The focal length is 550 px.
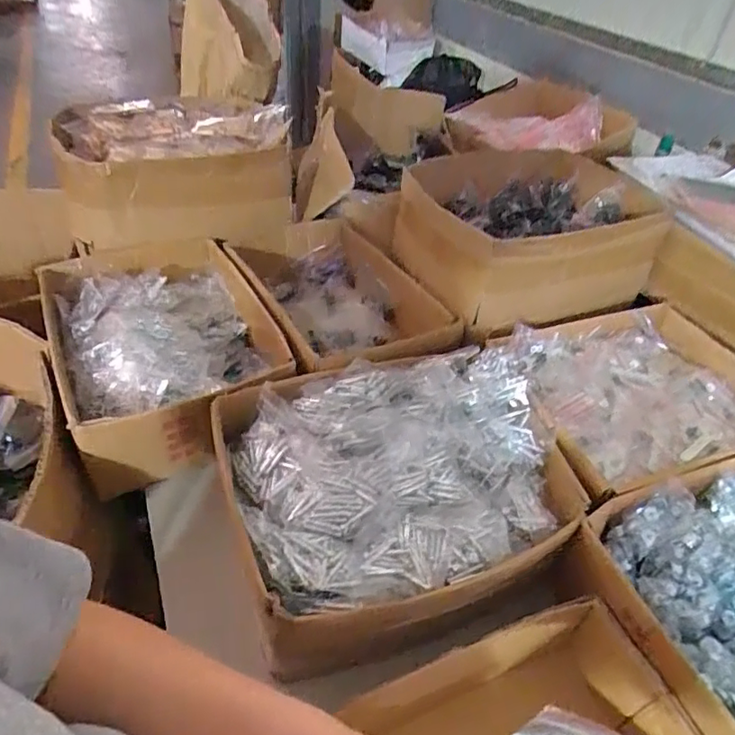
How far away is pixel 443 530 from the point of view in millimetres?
504

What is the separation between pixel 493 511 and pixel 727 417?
36.7 centimetres

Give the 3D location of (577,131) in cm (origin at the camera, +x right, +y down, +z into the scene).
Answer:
(42.9, -48.3, 112.5)

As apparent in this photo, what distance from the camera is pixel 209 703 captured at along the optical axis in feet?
0.945

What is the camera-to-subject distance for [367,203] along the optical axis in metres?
0.954

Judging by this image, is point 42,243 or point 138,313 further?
point 42,243

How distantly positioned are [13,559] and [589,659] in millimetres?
469

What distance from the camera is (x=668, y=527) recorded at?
52.1 cm

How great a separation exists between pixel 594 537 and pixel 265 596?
291 mm

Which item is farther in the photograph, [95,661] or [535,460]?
[535,460]

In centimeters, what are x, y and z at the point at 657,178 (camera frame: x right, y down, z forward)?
(43.1, -28.1, 82.1)

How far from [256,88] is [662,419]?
4.918ft

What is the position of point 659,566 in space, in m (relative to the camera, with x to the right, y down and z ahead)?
(0.265, 0.180, 0.500)

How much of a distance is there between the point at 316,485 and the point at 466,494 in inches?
5.72

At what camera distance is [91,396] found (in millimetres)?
624

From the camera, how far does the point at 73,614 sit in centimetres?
31.3

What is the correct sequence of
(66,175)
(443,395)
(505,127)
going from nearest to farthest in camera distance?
(443,395)
(66,175)
(505,127)

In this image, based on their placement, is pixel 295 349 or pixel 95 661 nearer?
pixel 95 661

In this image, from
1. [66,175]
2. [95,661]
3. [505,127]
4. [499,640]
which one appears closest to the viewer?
[95,661]

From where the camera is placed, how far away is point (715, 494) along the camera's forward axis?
21.29 inches

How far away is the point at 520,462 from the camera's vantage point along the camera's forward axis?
57.2 centimetres

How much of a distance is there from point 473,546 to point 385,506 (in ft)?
0.283

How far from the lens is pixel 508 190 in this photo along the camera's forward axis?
0.925 meters
